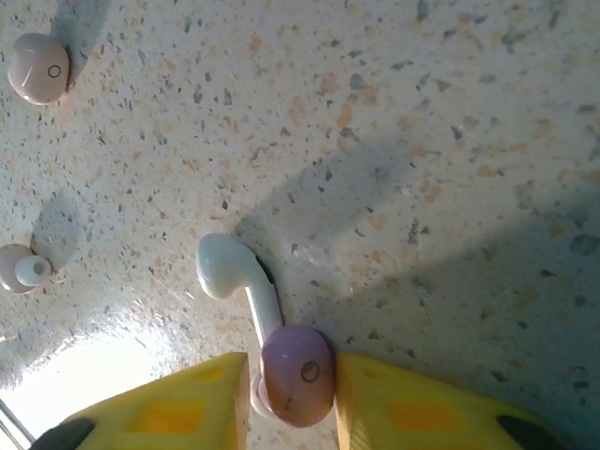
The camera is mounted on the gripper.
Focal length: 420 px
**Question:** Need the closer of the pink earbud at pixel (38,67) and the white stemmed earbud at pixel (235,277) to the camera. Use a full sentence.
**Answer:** Of the two, the pink earbud at pixel (38,67) and the white stemmed earbud at pixel (235,277), the one nearest the camera is the white stemmed earbud.

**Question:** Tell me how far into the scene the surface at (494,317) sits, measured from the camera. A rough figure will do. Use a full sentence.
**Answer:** The depth at the surface at (494,317) is 73 millimeters.

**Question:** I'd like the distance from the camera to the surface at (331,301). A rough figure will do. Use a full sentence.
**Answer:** The camera is separated from the surface at (331,301) by 92 millimeters.

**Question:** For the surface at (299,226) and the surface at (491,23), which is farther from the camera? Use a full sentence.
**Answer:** Ranking the surface at (299,226) and the surface at (491,23) by depth, the farther comes out as the surface at (299,226).

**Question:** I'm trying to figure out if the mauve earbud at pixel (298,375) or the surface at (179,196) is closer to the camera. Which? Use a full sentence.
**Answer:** Looking at the mauve earbud at pixel (298,375) and the surface at (179,196), the camera sits closer to the mauve earbud at pixel (298,375).

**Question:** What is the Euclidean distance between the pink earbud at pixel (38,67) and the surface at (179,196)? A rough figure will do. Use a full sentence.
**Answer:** Going straight from the pink earbud at pixel (38,67) to the surface at (179,196) covers 61 millimeters.

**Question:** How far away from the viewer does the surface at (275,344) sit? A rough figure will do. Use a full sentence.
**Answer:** The distance between the lens and the surface at (275,344) is 93 millimeters.

